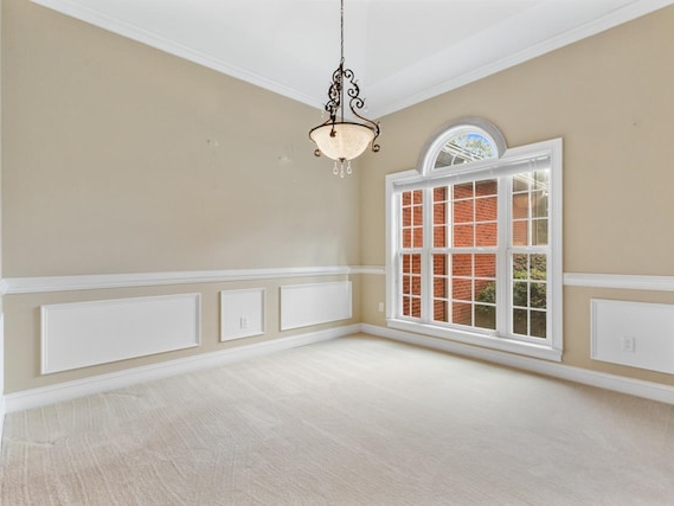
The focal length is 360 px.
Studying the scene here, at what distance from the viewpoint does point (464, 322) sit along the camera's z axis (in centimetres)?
392

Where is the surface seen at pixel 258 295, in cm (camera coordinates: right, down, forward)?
(-83, 45, 383)

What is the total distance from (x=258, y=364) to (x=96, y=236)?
1801mm

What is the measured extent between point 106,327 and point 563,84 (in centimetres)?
429

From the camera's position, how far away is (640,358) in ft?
8.96

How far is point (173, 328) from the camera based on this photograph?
324cm

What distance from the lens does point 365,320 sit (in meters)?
4.87

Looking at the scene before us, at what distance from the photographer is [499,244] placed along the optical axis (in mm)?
3607

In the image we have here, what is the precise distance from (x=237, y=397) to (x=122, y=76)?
9.06 ft

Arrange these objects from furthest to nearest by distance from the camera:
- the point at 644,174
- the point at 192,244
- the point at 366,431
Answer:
the point at 192,244 > the point at 644,174 > the point at 366,431

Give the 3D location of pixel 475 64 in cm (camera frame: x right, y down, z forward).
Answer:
(137, -186, 355)

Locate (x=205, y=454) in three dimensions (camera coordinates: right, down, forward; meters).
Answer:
(-0.73, 1.12, 2.01)

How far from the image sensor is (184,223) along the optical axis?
3303 millimetres

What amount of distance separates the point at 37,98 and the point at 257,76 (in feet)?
6.28

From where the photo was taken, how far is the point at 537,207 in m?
3.38

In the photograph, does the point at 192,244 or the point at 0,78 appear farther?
the point at 192,244

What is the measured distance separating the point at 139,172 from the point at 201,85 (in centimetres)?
105

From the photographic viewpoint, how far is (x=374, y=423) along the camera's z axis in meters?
2.34

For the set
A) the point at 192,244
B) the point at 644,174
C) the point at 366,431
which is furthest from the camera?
the point at 192,244

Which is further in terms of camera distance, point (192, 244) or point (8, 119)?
point (192, 244)

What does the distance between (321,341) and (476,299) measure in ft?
6.08

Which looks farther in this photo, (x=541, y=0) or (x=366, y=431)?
(x=541, y=0)

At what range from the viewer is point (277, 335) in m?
4.00
